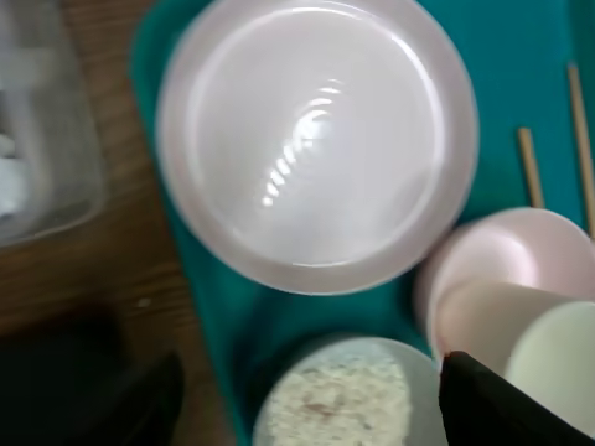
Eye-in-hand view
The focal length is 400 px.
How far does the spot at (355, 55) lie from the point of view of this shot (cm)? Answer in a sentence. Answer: Seen from the camera, the spot at (355, 55) lies at a depth of 24 centimeters.
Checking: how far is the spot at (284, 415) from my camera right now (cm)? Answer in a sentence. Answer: The spot at (284, 415) sits 25 centimeters from the camera.
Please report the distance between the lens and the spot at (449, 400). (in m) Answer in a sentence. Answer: From where the picture was taken, the spot at (449, 400) is about 0.09 meters away.
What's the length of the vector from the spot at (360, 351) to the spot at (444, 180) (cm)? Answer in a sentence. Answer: The vector from the spot at (360, 351) to the spot at (444, 180) has a length of 12 centimeters.
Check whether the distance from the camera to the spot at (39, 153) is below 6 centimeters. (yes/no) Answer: No
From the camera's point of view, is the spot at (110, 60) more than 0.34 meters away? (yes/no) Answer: No
